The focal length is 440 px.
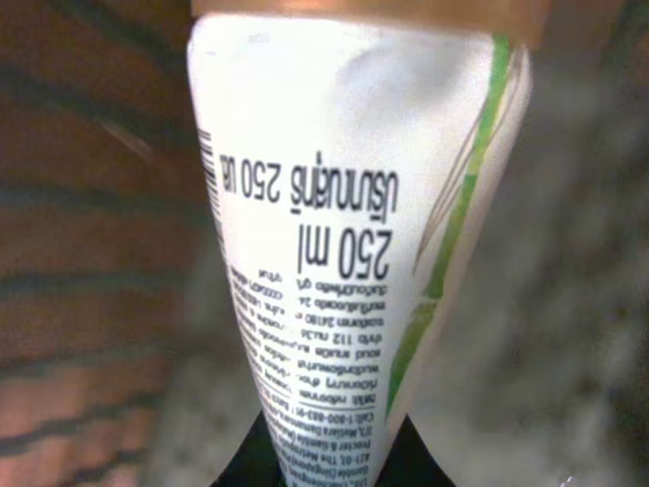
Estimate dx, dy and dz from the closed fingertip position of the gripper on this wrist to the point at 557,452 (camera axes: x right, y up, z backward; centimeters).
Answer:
(11.3, -6.9, -11.6)

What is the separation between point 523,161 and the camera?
0.214 meters

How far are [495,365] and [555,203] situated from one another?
0.283 ft

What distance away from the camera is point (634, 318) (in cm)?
19.8

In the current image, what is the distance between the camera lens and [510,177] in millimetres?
217

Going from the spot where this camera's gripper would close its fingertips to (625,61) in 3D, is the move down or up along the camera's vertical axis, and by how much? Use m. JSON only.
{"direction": "up", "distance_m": 0.118}

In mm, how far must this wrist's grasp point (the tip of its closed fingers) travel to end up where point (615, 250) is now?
174

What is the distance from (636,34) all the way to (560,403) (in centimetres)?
17.7

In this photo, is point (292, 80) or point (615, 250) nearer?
point (292, 80)

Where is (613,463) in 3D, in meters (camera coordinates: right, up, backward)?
(0.138, -0.105, -0.203)

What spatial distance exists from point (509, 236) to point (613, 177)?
5.3cm

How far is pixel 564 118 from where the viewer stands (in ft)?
0.679

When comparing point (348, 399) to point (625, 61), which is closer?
point (348, 399)

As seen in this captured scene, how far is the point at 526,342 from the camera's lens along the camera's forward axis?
215mm

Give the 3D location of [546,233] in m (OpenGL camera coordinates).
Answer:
(0.109, 0.005, -0.211)

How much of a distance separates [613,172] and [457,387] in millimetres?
130

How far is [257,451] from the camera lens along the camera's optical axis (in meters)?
0.065

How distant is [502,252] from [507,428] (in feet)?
0.293

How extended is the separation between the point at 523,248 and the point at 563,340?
0.159 feet

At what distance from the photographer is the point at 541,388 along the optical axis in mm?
213

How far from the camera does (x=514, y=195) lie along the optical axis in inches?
8.50

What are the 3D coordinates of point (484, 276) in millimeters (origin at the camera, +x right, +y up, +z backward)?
(82, -17, -222)

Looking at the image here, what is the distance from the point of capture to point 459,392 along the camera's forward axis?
22.7 centimetres

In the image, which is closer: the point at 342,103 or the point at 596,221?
the point at 342,103

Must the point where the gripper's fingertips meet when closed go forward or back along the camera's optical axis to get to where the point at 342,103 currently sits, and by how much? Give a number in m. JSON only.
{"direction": "back", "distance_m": 0.046}
